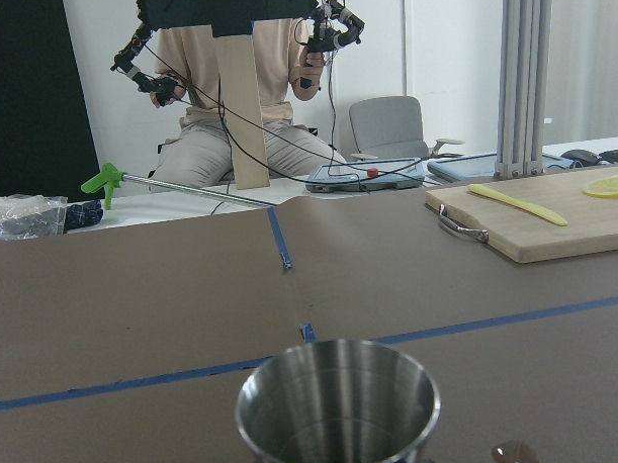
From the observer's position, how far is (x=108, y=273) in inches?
20.49

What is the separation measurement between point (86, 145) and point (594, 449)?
2.488 m

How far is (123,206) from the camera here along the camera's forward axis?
4.046ft

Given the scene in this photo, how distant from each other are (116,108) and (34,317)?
2171 mm

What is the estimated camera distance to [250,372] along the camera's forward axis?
0.321m

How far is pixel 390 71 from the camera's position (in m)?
2.611

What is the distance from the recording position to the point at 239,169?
128.1 centimetres

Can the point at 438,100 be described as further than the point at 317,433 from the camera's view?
Yes

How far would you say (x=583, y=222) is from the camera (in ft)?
1.593

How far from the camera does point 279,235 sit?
0.588 m

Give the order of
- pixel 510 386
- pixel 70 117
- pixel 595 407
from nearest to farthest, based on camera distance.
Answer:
1. pixel 595 407
2. pixel 510 386
3. pixel 70 117

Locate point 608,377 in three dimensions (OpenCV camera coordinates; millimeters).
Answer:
(179, 88, 280)

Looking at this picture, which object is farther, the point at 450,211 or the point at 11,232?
the point at 11,232

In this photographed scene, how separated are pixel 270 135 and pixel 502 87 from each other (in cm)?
106.0

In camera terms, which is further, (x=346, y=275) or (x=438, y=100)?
(x=438, y=100)

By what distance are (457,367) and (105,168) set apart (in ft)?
3.659

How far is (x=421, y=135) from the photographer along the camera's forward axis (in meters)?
2.627

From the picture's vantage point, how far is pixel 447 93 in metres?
2.722

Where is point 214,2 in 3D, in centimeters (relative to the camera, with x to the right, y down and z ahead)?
(-23.0, -56.1, 115.2)

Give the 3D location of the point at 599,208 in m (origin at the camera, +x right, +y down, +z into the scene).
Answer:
(0.324, -0.025, 0.521)

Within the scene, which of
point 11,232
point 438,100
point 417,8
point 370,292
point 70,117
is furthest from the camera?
point 438,100

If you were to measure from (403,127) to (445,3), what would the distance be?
2.342ft

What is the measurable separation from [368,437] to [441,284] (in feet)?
0.855
